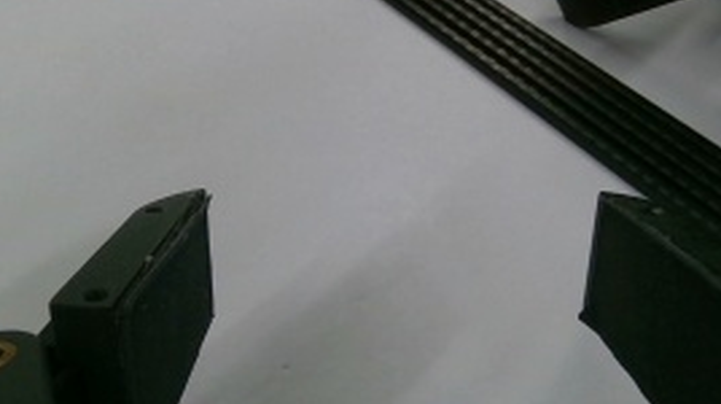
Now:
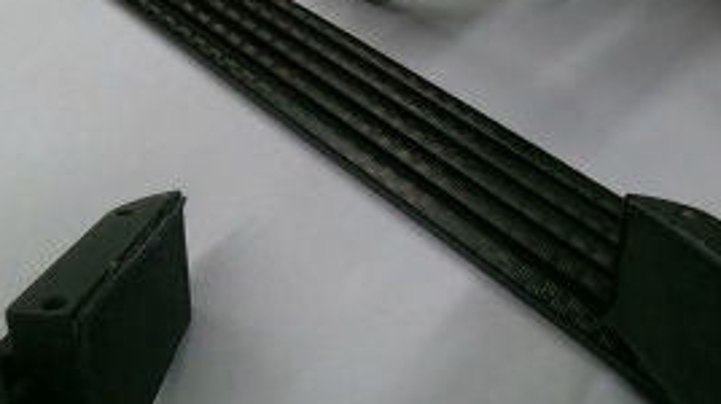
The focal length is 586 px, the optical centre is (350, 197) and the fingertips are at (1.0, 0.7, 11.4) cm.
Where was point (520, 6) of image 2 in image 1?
[685, 41]
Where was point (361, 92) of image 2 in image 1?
[585, 92]
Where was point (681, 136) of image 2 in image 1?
out of view
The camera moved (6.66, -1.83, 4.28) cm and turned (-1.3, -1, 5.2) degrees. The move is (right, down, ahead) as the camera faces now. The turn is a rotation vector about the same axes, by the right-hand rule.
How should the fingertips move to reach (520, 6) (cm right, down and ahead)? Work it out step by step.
Match in image 1: (685, 41)
Lens distortion: small
Corrected for the turn = (685, 41) rotated by (1.3, 1, -5.2) degrees = (685, -6)
Shift in x = 685 - 520 = 165 px
Pixels from centre = 685 - 350 = 335 px
Depth = (focal length * move right - pixels from centre * move ahead) / shift = (586 * 6.66 - 335 * 4.28) / 165 = (3902.76 - 1433.8) / 165 = 2468.96 / 165 = 15.0 cm
Right of the camera = (x - centre x) * depth / focal length = (520 - 350) * 15.0 / 586 = 4.4 cm
Down from the camera = (y - centre y) * depth / focal length = (6 - 197) * 15.0 / 586 = -4.9 cm
Offset = (right, down, depth) - fingertips = (4.4, -4.9, 15.0) - (1.0, 0.7, 11.4) = (3.4, -5.6, 3.6) cm
Between the fingers? no
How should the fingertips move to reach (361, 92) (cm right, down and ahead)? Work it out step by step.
Match in image 1: (585, 92)
Lens distortion: small
Corrected for the turn = (585, 92) rotated by (1.3, 1, -5.2) degrees = (587, 56)
Shift in x = 587 - 361 = 226 px
Pixels from centre = 587 - 350 = 237 px
Depth = (focal length * move right - pixels from centre * move ahead) / shift = (586 * 6.66 - 237 * 4.28) / 226 = (3902.76 - 1014.36) / 226 = 2888.4 / 226 = 12.8 cm
Right of the camera = (x - centre x) * depth / focal length = (361 - 350) * 12.8 / 586 = 0.2 cm
Down from the camera = (y - centre y) * depth / focal length = (92 - 197) * 12.8 / 586 = -2.3 cm
Offset = (right, down, depth) - fingertips = (0.2, -2.3, 12.8) - (1.0, 0.7, 11.4) = (-0.8, -3.0, 1.4) cm
Between the fingers? no
